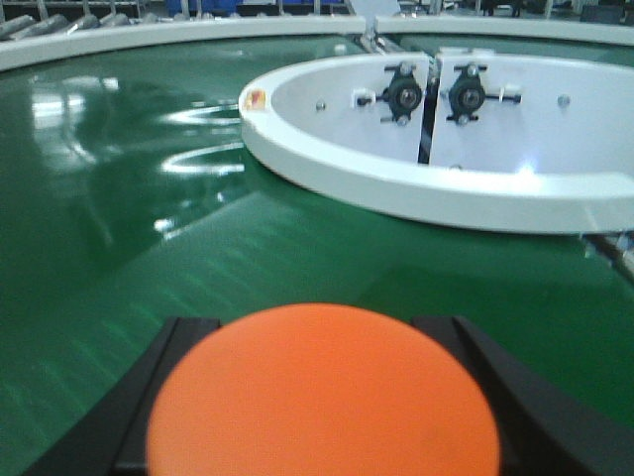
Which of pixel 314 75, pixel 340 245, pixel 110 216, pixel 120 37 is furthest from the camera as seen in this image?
pixel 120 37

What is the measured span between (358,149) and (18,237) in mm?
572

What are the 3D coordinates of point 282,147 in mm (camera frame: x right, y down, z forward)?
(-31, -69, 449)

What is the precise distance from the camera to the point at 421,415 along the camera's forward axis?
7.7 centimetres

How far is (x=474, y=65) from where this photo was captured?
2.705ft

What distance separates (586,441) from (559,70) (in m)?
0.851

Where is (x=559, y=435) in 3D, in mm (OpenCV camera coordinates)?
(37, 33, 76)

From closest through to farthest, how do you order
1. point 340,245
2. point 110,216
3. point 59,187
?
point 340,245 → point 110,216 → point 59,187

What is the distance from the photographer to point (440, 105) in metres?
0.856

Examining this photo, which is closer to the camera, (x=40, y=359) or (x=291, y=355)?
(x=291, y=355)

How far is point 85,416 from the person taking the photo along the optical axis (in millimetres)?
91

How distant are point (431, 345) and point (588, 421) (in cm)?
2.7

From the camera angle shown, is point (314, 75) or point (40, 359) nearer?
point (40, 359)

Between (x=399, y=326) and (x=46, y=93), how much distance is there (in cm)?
79.4

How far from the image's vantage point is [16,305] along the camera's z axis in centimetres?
30.3

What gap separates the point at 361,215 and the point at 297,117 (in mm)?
340

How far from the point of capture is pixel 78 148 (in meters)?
0.539

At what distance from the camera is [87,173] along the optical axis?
0.480m

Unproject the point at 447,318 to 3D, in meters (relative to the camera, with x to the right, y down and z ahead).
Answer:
(0.034, 0.025, 0.127)

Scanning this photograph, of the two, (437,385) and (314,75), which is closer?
(437,385)

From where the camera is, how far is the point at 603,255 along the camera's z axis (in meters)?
0.363

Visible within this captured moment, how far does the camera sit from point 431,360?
8.9 cm

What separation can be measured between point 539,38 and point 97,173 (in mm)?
1148
